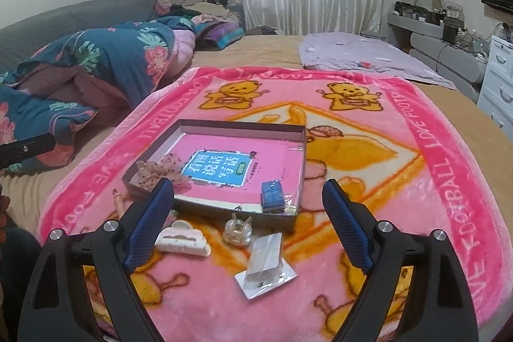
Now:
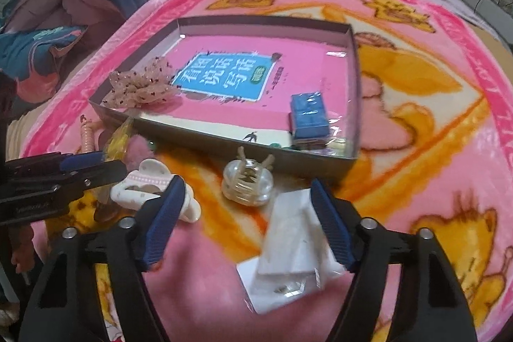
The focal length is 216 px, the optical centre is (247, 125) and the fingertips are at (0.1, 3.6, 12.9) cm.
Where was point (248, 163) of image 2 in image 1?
[238, 222]
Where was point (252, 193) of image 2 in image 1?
[241, 236]
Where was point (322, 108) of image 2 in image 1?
[280, 189]
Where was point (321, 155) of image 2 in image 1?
[279, 215]
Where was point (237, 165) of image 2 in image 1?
[232, 222]
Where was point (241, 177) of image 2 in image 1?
[234, 228]
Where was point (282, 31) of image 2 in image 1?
[256, 134]
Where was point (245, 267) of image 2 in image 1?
[239, 275]
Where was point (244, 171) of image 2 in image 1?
[236, 225]
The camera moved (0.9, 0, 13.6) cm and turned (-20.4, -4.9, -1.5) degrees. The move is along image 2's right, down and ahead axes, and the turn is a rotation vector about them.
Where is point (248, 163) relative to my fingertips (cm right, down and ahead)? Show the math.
Match in image 1: (238, 222)
Lens distortion: too large to triangulate
Estimated depth: about 14.3 cm
Right of the camera = (x - centre x) * depth / focal length = (248 - 247) * 14.3 / 216 = 0.1 cm
Down from the camera = (y - centre y) * depth / focal length = (163 - 125) * 14.3 / 216 = 2.5 cm
Offset = (right, down, depth) - fingertips = (0.1, 2.5, 14.3) - (0.1, 3.6, 12.9) = (0.0, -1.1, 1.4) cm
Would the fingertips close on that exact spot? no
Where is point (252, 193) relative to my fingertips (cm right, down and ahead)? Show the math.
Match in image 1: (241, 236)
Lens distortion: too large to triangulate
Estimated depth: about 14.1 cm
Right of the camera: about 0.3 cm
Down from the camera: about 4.6 cm
Offset = (right, down, depth) - fingertips = (0.3, 4.6, 14.1) - (0.1, 3.6, 12.9) = (0.2, 1.0, 1.2) cm
Would the fingertips close on that exact spot? maybe
